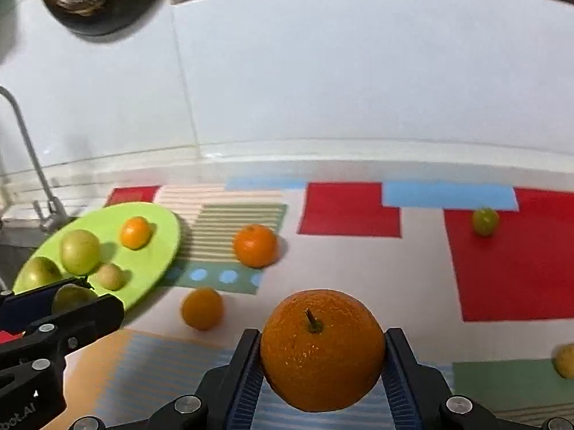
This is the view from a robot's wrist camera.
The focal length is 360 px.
[request] Suppose the small yellow fruit at x=570, y=359 gets carried past the orange at x=322, y=343 to its far side. Would it go right or left across the image?
[reply] left
[request] Were the two exactly the same model, which would appear bigger in this gripper's view, the small yellow fruit at x=570, y=359 or the orange at x=322, y=343?
[reply] the orange
[request] Which is nearer the left edge of the frame, the small yellow fruit at x=570, y=359 or the orange at x=322, y=343?
[reply] the orange
